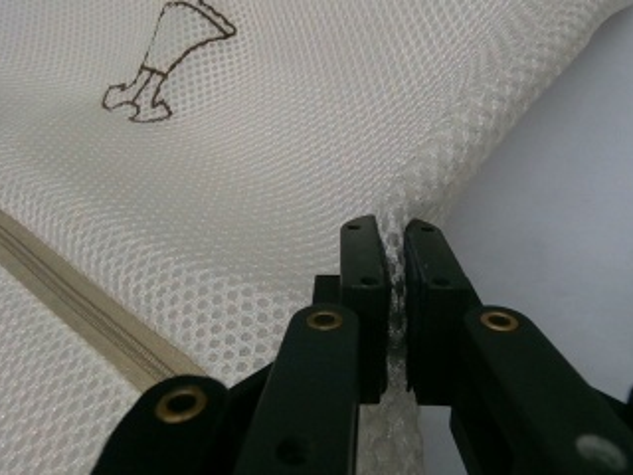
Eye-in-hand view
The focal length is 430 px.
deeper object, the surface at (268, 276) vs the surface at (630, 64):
surface at (630, 64)
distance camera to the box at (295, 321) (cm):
not visible
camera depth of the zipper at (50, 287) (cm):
15.7
